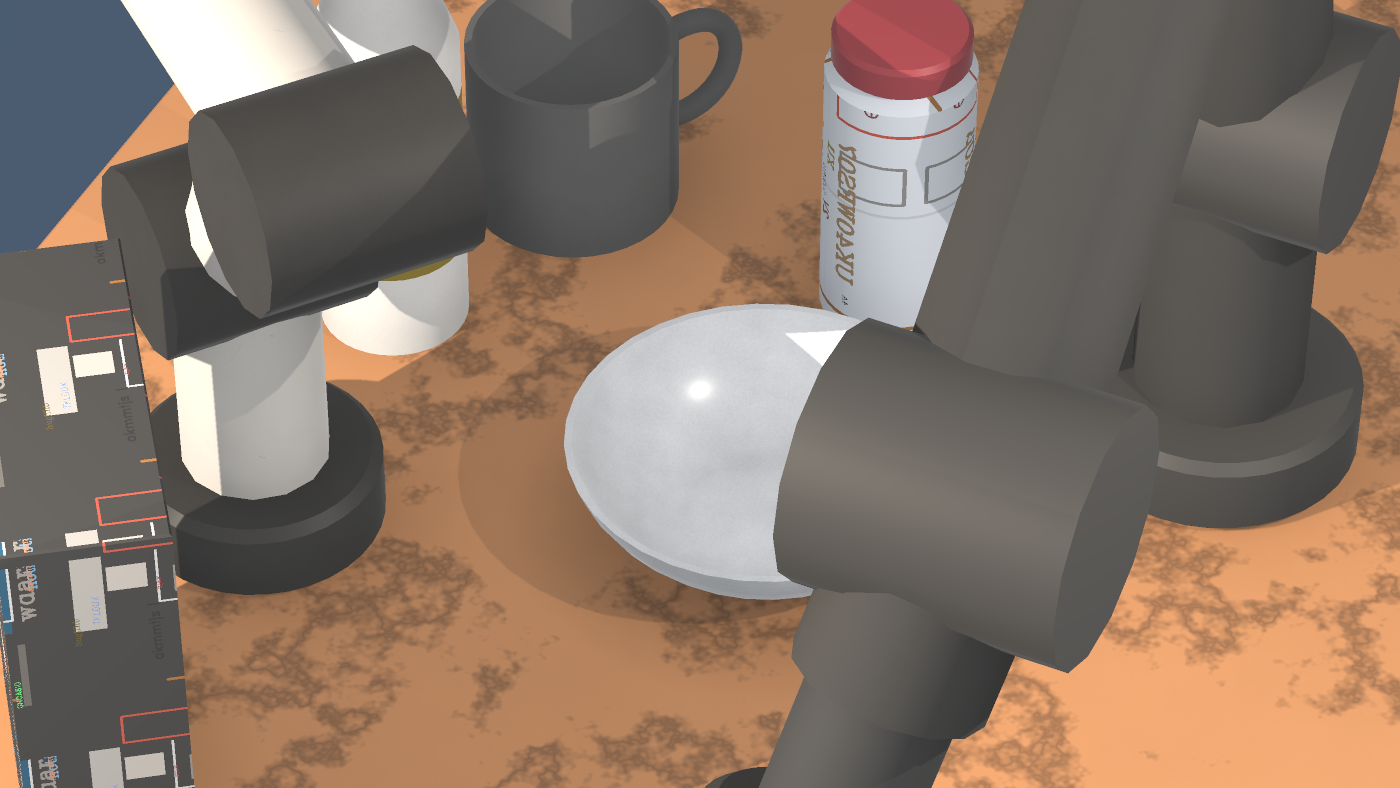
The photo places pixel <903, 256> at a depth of 2.17 meters.
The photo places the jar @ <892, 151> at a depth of 2.13 meters.
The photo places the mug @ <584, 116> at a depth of 2.20 meters.
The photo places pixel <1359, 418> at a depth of 2.14 meters.
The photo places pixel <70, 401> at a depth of 1.87 meters.
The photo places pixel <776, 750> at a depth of 1.76 meters.
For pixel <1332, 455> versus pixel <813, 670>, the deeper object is pixel <1332, 455>.
